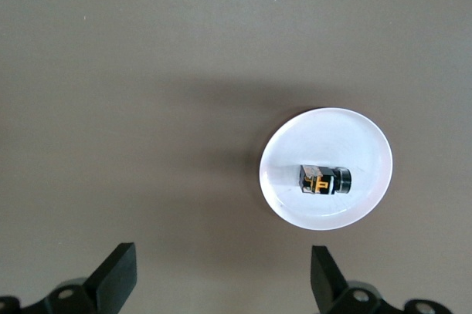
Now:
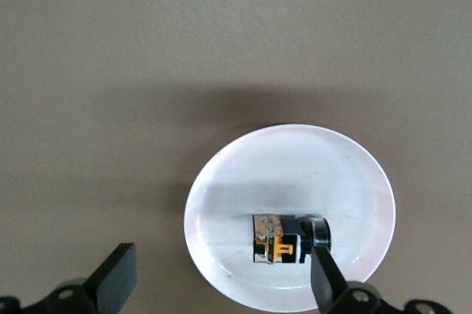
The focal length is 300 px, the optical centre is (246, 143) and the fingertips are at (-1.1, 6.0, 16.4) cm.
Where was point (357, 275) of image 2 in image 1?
[364, 208]
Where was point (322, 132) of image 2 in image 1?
[350, 113]
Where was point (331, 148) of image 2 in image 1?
[355, 124]
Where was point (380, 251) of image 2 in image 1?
[380, 193]
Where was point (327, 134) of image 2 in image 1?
[353, 115]
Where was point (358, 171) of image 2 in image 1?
[371, 141]
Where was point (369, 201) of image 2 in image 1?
[376, 161]
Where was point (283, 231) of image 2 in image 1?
[322, 173]
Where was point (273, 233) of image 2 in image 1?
[316, 174]
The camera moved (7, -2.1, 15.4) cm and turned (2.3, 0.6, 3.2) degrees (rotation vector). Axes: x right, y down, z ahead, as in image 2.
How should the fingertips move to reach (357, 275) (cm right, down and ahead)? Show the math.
Match in image 1: (364, 208)
Lens distortion: small
With the camera's turn undone = (364, 208) rotated by (-2.3, -0.6, -3.2) degrees = (365, 214)
Shift in y = 214 - 275 = -61 px
Pixels from centre = 214 - 143 = 71 px
Depth = (focal length * move down - pixels from centre * move ahead) / shift = (300 * (-2.1) - 71 * 15.4) / (-61) = (-630 - 1093.4) / (-61) = -1723.4 / (-61) = 28.3 cm
Right of the camera: about 10.6 cm
Down from the camera: about 12.5 cm
From the fingertips = (right, down, depth) - fingertips = (10.6, 12.5, 28.3) - (-1.1, 6.0, 16.4) = (11.7, 6.5, 11.9) cm
Between the fingers? no
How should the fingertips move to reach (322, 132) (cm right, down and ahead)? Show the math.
Match in image 1: (350, 113)
Lens distortion: small
With the camera's turn undone = (350, 113) rotated by (-2.3, -0.6, -3.2) degrees = (345, 120)
Shift in x = 345 - 322 = 23 px
Pixels from centre = 345 - 246 = 99 px
Depth = (focal length * move right - pixels from centre * move ahead) / shift = (300 * 7 - 99 * 15.4) / 23 = (2100 - 1524.6) / 23 = 575.4 / 23 = 25.0 cm
Right of the camera = (x - centre x) * depth / focal length = (322 - 246) * 25.0 / 300 = 6.3 cm
Down from the camera = (y - centre y) * depth / focal length = (132 - 143) * 25.0 / 300 = -0.9 cm
From the fingertips = (right, down, depth) - fingertips = (6.3, -0.9, 25.0) - (-1.1, 6.0, 16.4) = (7.4, -6.9, 8.6) cm
Between the fingers? no
